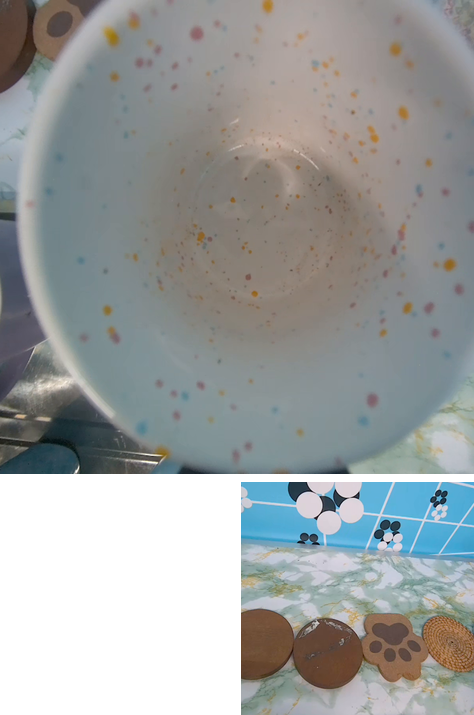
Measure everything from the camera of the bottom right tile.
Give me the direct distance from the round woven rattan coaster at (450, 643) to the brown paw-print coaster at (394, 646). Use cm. ~11.0 cm
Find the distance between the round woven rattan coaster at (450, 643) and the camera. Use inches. About 17.0 in from the camera.
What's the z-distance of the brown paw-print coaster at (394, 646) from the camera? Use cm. The brown paw-print coaster at (394, 646) sits about 40.6 cm away.
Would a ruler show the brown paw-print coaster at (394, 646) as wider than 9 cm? Yes.
